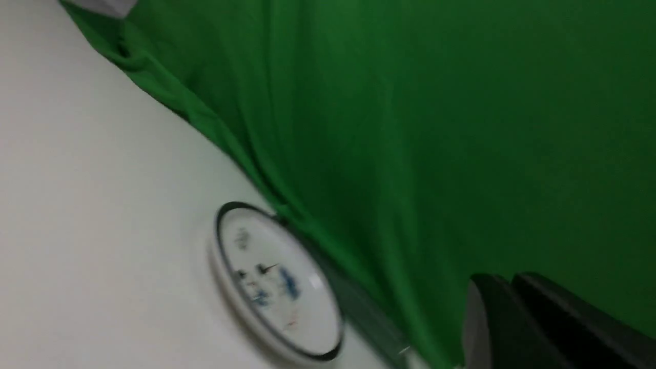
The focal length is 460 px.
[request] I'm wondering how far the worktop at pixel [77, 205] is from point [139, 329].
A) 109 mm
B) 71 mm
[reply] A) 109 mm
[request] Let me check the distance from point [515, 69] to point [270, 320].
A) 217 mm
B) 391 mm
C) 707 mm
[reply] B) 391 mm
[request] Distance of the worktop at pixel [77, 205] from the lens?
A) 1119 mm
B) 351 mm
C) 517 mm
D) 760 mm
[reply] B) 351 mm
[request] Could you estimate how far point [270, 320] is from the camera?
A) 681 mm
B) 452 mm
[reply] B) 452 mm
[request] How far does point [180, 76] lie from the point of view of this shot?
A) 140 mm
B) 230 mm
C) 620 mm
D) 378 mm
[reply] C) 620 mm
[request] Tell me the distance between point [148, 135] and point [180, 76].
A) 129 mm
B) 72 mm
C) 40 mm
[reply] A) 129 mm
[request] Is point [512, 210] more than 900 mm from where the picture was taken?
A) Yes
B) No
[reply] B) No
